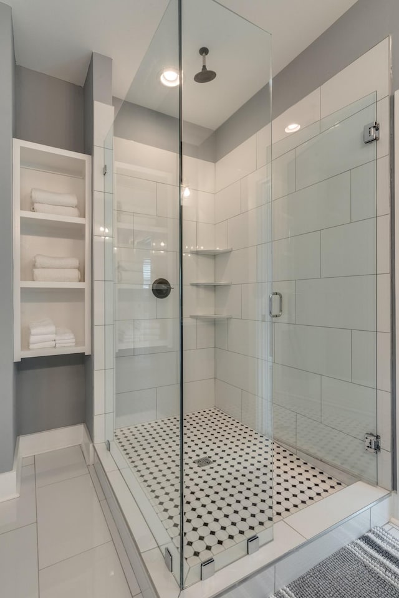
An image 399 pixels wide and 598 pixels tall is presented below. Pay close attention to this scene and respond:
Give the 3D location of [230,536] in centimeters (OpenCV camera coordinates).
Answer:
(10, 81, 103)

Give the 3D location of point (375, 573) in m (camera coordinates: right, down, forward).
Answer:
(0.62, 0.97, 1.08)

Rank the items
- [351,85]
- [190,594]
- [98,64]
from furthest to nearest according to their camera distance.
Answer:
[98,64], [351,85], [190,594]

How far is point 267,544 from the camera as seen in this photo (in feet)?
3.44

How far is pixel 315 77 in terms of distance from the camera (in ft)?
5.57

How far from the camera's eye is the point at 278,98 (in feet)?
6.35

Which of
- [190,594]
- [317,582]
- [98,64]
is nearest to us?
[190,594]

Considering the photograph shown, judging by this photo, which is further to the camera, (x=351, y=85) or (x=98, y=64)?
(x=98, y=64)

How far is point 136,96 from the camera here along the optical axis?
4.48ft

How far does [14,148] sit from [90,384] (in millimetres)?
1387

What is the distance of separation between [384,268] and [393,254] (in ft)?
0.22

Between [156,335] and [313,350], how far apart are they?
997 mm

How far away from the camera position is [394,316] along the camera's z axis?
1.36 metres

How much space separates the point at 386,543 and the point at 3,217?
2.25 m

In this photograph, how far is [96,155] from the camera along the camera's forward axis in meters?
1.80

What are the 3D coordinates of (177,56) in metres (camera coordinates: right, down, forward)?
(-0.07, -0.75, 0.93)

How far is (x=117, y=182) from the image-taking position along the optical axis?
157 cm

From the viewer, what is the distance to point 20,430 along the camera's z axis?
1.91m

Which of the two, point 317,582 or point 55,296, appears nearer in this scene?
point 317,582

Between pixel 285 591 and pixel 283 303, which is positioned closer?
pixel 285 591

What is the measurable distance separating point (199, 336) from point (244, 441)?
0.51 m

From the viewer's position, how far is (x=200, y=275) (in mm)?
1156

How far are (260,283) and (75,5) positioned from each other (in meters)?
1.67
